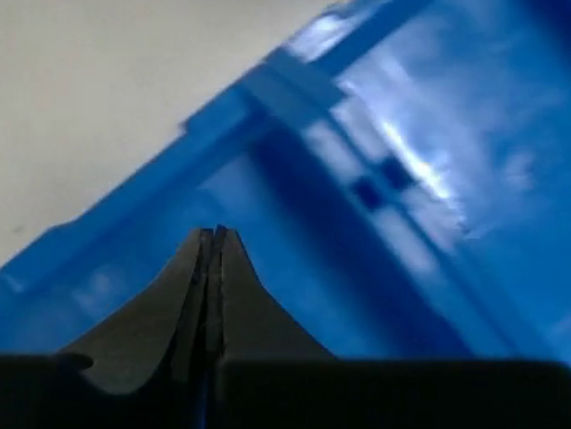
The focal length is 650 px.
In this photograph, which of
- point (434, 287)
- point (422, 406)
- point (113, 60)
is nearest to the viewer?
point (422, 406)

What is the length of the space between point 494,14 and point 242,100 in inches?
5.67

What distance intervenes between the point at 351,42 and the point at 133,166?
0.123m

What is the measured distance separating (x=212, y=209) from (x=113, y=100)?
0.075 meters

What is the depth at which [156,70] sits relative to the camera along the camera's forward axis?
0.320 metres

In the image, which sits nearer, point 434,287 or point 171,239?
point 434,287

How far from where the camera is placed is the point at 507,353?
21.6cm

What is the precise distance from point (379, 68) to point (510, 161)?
79 millimetres

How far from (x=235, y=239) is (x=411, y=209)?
9.3 cm

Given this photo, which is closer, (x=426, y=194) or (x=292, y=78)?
(x=426, y=194)

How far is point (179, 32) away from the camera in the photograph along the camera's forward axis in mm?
320

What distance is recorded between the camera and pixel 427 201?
215 mm

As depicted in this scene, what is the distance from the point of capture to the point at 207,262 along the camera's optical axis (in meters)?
0.120

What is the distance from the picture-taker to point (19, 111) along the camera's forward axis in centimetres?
31.9

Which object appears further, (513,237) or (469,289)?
(513,237)

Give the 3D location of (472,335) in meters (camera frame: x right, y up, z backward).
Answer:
(0.060, -0.038, -0.215)

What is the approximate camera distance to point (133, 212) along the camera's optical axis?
0.278 meters

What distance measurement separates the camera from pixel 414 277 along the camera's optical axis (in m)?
0.214

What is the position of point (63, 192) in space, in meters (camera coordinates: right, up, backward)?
(-0.112, 0.011, -0.321)

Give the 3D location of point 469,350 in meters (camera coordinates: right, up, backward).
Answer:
(0.059, -0.044, -0.218)

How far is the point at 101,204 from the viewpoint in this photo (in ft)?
0.889

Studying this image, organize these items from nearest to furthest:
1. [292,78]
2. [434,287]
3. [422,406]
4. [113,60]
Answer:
[422,406], [434,287], [292,78], [113,60]

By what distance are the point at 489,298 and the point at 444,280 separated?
0.015m
